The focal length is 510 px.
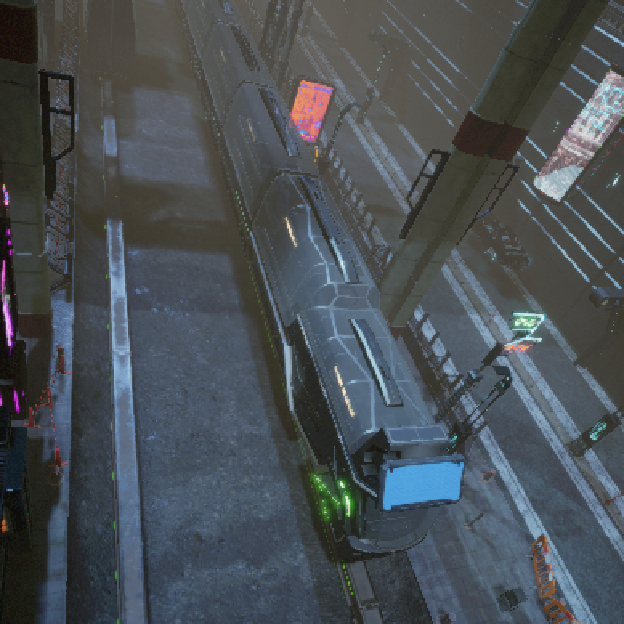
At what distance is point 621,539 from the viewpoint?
19.3 meters

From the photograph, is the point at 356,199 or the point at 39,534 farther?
the point at 356,199

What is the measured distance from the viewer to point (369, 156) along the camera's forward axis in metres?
37.6

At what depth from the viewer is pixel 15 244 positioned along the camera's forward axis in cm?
1491

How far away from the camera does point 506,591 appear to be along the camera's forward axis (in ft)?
53.0

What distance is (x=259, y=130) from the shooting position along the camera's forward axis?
25.1 meters

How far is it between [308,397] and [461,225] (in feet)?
27.8

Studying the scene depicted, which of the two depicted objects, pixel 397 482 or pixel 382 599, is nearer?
pixel 397 482

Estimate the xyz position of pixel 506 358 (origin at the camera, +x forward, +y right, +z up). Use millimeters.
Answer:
(25456, 9591, -2391)

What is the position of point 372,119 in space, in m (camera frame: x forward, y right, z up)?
(42.99, 4.87, 15.33)

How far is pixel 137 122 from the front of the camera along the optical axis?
32.6 m

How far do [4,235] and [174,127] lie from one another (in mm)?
23809

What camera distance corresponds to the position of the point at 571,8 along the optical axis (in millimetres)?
14957

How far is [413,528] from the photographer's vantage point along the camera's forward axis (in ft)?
47.9

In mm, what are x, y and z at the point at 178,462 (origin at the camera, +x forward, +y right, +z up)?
(16991, -4534, -5162)

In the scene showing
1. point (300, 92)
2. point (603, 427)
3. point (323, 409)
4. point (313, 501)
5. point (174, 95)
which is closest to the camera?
point (323, 409)

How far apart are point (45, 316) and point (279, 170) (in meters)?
10.6

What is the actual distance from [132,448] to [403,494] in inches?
344

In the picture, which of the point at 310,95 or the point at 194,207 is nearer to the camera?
the point at 194,207

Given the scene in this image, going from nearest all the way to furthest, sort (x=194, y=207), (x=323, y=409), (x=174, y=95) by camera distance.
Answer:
1. (x=323, y=409)
2. (x=194, y=207)
3. (x=174, y=95)

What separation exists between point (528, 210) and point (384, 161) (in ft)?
36.2

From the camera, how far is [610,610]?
16.9 meters

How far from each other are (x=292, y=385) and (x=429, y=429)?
5809 millimetres
